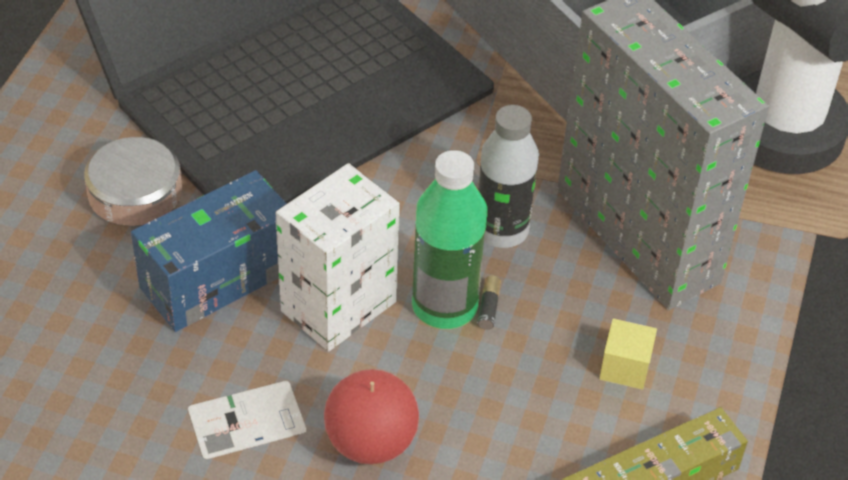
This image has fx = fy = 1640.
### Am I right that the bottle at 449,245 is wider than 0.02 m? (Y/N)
Y

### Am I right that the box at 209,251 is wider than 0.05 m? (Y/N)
Y

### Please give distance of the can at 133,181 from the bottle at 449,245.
About 0.3 m apart.

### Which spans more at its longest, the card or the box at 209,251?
I think the box.

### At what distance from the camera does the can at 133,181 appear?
It's 1.5 m away.

